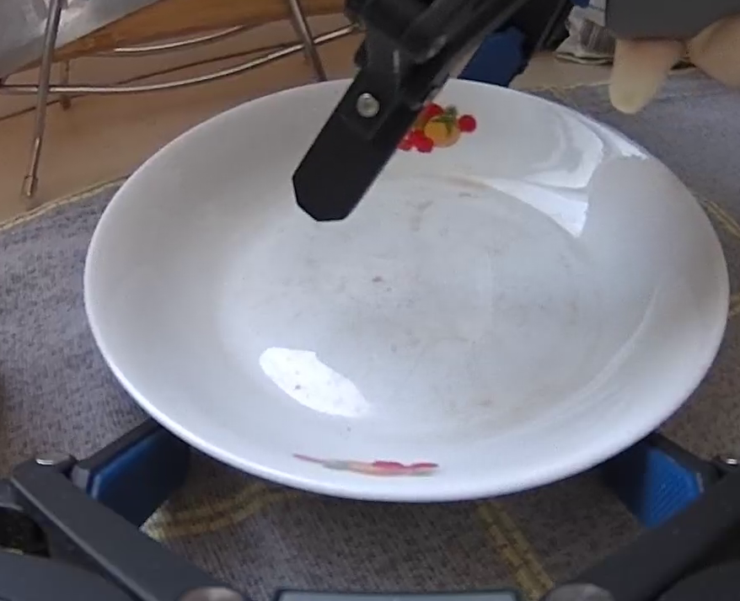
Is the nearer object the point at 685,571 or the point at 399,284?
the point at 685,571

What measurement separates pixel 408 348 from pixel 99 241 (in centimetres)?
9.1

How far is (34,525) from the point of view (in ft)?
0.277

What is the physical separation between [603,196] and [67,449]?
0.598 ft

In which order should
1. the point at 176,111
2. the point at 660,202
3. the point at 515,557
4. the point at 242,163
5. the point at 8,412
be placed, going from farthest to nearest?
the point at 176,111 → the point at 242,163 → the point at 660,202 → the point at 8,412 → the point at 515,557

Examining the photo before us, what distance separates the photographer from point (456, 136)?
23.3 centimetres

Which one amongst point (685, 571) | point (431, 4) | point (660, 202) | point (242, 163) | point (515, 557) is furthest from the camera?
point (242, 163)

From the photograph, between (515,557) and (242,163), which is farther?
(242,163)

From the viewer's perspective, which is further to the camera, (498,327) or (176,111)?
(176,111)

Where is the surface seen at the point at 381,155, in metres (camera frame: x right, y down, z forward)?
(0.003, -0.035, 0.149)

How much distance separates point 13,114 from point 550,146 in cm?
29.1

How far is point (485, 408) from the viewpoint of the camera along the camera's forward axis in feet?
0.508

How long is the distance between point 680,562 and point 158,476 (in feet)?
0.322

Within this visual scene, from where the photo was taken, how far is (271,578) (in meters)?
0.126

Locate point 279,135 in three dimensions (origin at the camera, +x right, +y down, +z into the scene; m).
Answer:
(-0.034, -0.061, 0.223)

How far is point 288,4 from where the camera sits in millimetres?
240

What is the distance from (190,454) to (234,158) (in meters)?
0.114

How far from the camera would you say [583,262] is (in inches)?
7.59

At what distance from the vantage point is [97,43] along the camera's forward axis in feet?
0.750

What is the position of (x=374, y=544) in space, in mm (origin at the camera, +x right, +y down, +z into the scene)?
(1, 54, 132)

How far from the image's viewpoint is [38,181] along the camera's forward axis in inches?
9.79

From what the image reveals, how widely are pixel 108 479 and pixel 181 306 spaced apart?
0.075 m

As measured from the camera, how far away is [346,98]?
141 mm
